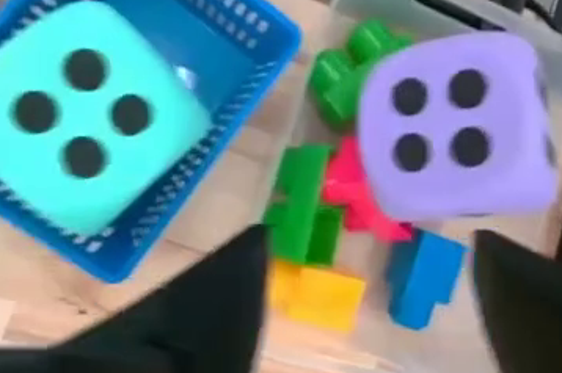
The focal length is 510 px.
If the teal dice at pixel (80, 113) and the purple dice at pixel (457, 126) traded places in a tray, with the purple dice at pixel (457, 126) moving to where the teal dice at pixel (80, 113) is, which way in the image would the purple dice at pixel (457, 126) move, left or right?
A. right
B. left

B

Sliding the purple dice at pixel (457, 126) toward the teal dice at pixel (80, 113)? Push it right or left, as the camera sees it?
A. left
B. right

A

